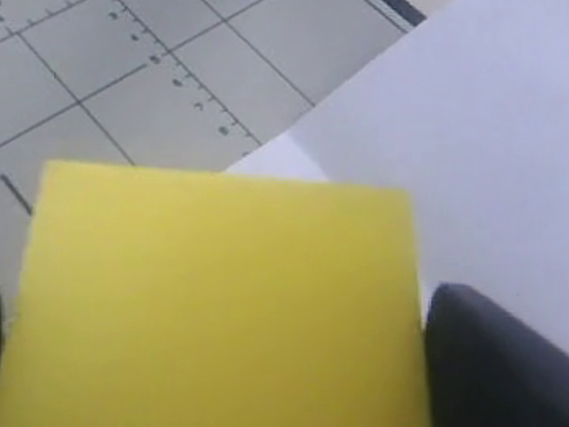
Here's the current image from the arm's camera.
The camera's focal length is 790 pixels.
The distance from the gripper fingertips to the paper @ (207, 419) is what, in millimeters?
18
